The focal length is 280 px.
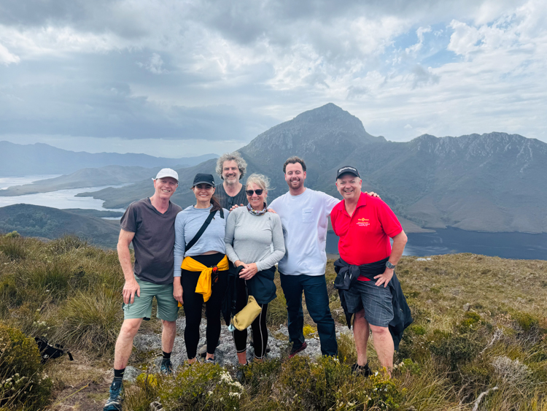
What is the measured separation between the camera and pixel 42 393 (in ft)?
8.79

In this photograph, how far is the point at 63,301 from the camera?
534 cm

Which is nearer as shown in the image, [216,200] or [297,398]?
[297,398]

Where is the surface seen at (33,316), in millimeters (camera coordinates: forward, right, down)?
(4328, -3718, 1720)

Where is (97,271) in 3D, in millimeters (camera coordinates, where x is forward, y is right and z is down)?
(6625, -4184, 1559)

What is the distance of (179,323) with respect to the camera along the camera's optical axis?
5.52 meters

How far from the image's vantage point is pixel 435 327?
16.3 ft

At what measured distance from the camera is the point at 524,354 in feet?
11.7

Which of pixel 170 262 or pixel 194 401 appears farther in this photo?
pixel 170 262

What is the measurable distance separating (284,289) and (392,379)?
1651 millimetres

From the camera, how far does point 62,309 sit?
465 centimetres

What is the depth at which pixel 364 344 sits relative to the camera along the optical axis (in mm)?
3330

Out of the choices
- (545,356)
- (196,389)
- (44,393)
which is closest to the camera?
(196,389)

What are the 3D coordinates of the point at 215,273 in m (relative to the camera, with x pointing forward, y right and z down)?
(3.25, -0.68, 0.79)

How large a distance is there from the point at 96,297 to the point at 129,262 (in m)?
2.83

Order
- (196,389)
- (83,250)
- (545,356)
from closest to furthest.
(196,389) → (545,356) → (83,250)

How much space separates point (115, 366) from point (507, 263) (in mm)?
29541

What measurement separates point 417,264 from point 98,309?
76.1 feet

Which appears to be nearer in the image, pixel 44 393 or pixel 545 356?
pixel 44 393

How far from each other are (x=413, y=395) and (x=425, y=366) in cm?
75

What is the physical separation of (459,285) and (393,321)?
55.0 feet

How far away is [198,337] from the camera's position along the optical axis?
340 centimetres

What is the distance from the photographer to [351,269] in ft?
10.3
